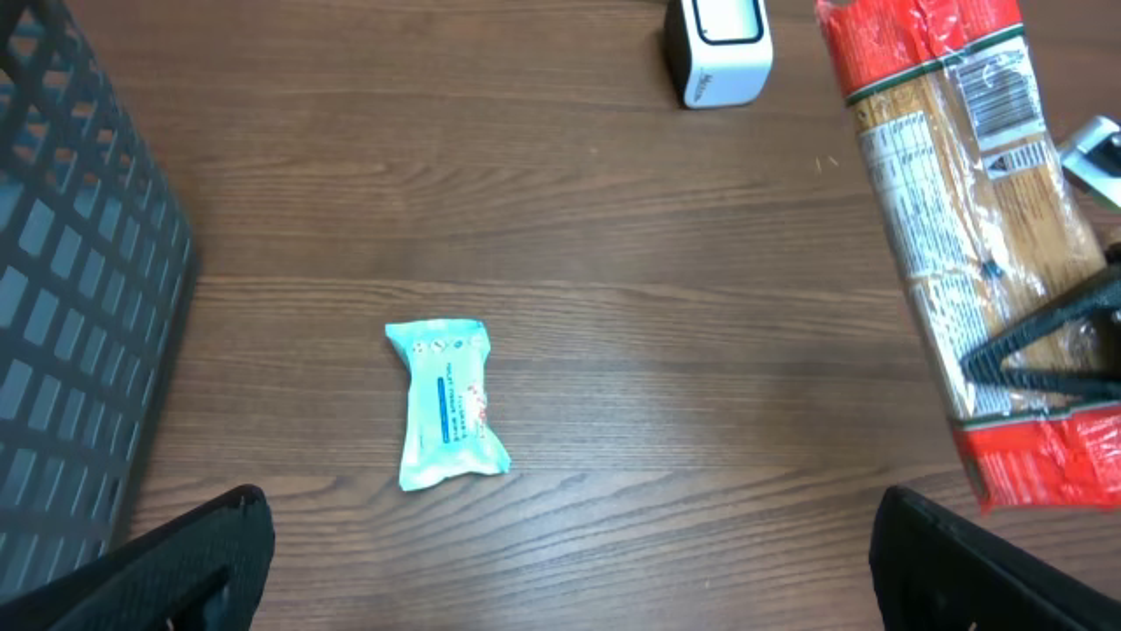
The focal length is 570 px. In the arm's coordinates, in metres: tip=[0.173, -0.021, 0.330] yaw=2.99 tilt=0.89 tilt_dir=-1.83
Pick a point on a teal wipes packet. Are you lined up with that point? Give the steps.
Teal wipes packet: at (452, 447)
Going straight down, the gripper lands at: (491, 563)
Gap right in the picture ≈ -0.032 m
Gap up in the picture ≈ 0.073 m
Picture right, in the arm's axes = (cos(yaw), sin(yaw)) = (cos(2.99), sin(2.99)) = (-0.989, 0.151)
Picture up, in the arm's axes = (-sin(yaw), cos(yaw)) = (-0.151, -0.989)
Move = gap right × picture right + gap up × picture up = -0.032 × (-0.989, 0.151) + 0.073 × (-0.151, -0.989) = (0.021, -0.077) m
Goal = tip + move = (0.173, -0.021) + (0.021, -0.077) = (0.194, -0.098) m
Distance to move = √(0.021² + (-0.077)²) = 0.080 m
Lined up (within 0.02 m)? 0.080 ≥ 0.02, so no
